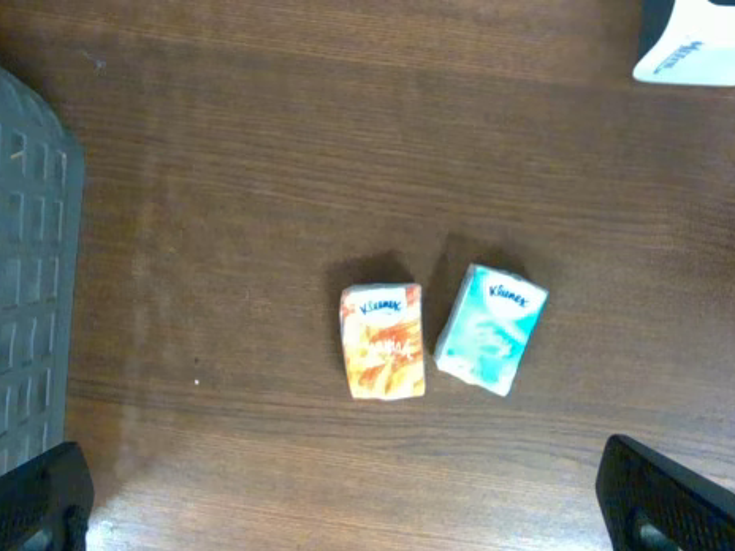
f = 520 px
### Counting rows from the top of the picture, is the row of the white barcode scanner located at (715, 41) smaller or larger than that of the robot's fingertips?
Smaller.

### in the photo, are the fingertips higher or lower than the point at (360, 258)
Lower.

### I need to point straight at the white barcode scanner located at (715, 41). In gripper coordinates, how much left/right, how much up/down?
218 millimetres right, 70 millimetres up.

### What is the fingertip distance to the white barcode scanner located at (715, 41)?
351 millimetres.

